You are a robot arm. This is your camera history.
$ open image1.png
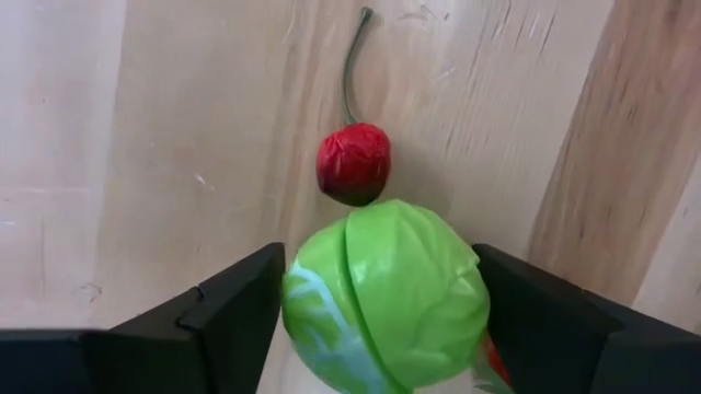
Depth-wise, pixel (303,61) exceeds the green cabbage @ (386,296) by 3 cm.
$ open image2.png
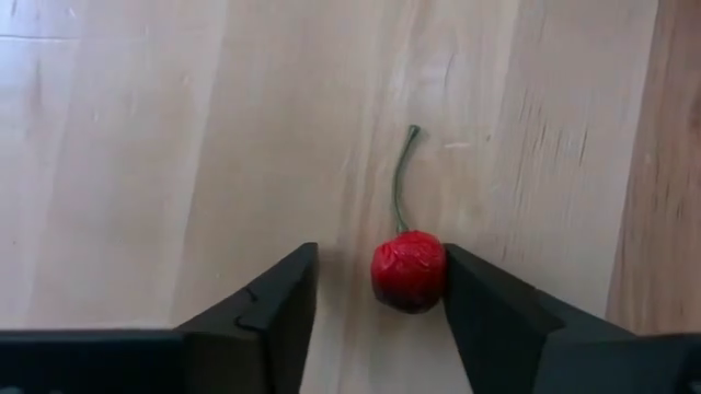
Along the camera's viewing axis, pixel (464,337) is 9 cm out.
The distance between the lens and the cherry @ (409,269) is 9 cm.
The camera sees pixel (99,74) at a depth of 12 cm.
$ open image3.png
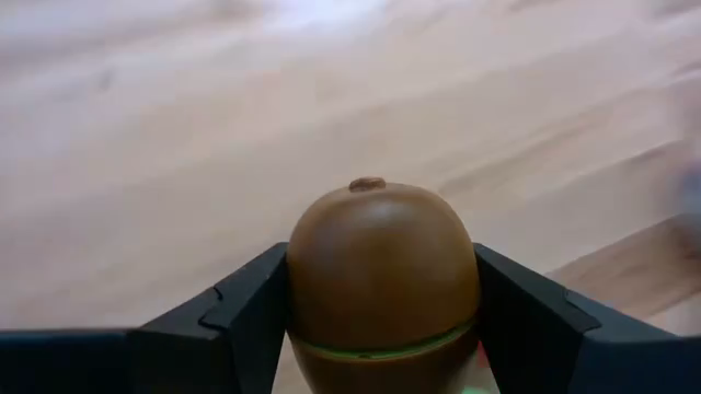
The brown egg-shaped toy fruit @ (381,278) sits 8 cm from the camera.
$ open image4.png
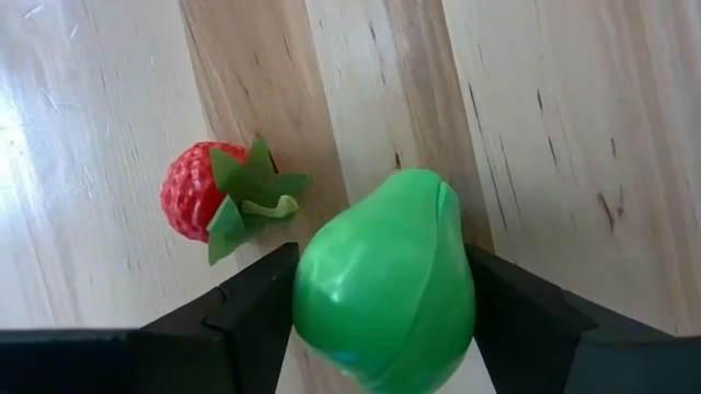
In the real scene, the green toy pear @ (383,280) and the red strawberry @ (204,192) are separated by 5 cm, point to point.
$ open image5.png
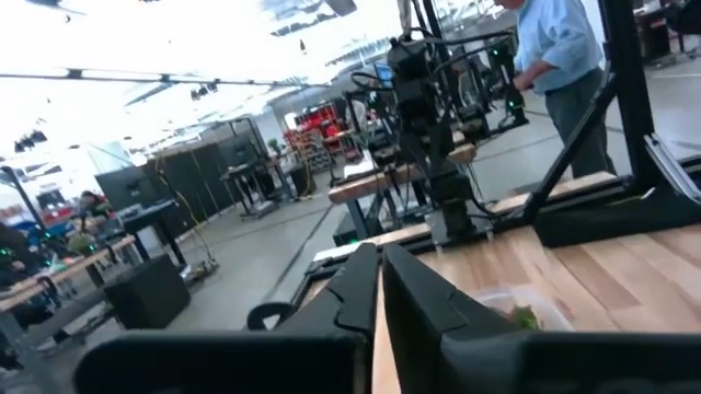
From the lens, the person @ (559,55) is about 157 cm away.
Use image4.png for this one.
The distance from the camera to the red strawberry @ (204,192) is 10 cm.
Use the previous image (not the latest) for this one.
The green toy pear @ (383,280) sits 7 cm from the camera.
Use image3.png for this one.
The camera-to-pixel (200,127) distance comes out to 23 cm.
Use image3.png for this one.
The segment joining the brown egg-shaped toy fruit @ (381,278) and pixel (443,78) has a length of 21 cm.
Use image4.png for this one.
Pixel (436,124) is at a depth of 11 cm.
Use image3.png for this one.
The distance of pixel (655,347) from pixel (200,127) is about 24 cm.
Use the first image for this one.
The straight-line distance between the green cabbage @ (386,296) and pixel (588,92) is 9 cm.
